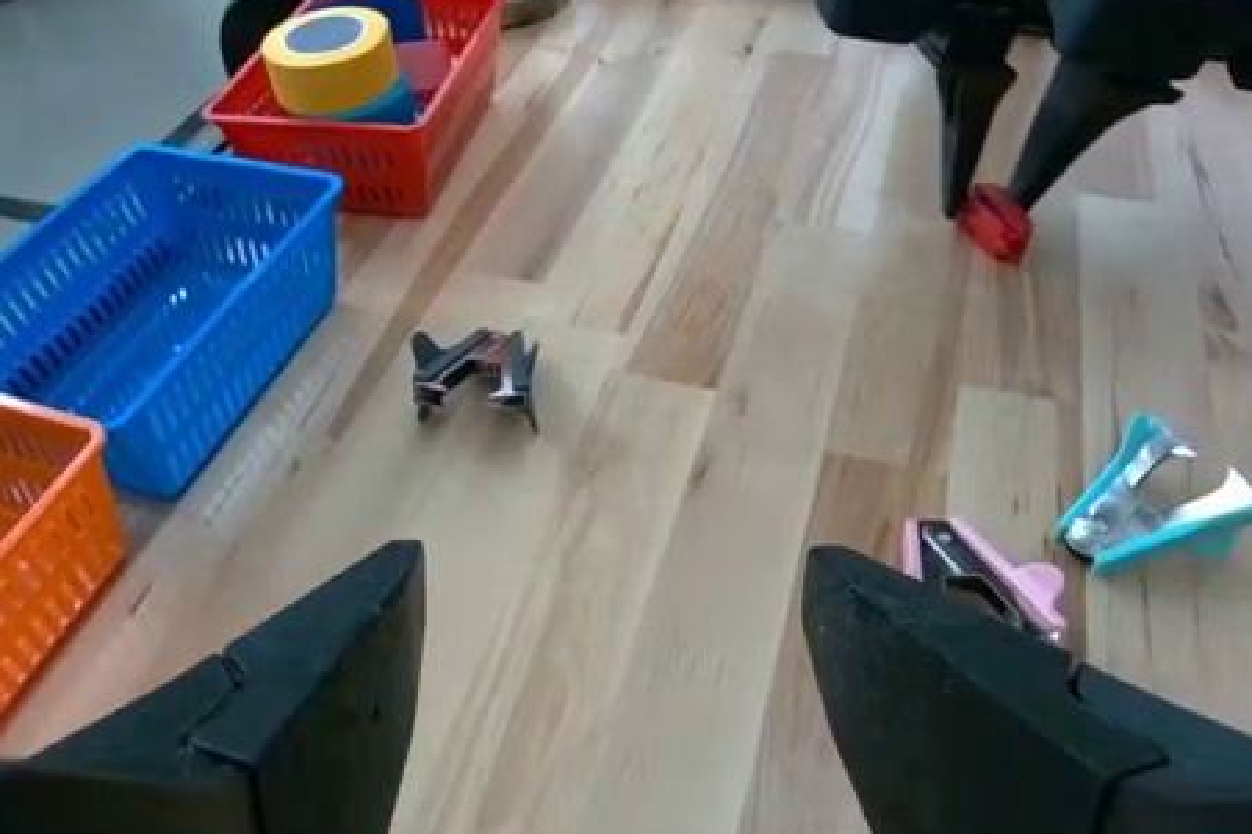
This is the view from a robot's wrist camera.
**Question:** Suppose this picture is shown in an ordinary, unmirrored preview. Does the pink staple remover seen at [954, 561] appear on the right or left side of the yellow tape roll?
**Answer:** right

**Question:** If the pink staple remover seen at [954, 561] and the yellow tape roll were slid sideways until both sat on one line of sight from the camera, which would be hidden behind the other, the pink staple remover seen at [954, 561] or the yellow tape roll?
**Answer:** the yellow tape roll

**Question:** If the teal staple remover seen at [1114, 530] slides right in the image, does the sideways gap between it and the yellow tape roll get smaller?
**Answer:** no

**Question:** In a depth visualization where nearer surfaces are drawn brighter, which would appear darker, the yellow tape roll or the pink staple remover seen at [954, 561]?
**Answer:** the yellow tape roll

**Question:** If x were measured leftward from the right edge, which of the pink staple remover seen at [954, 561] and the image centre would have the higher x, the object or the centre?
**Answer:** the centre

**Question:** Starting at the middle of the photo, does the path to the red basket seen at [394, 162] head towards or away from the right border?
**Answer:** away from

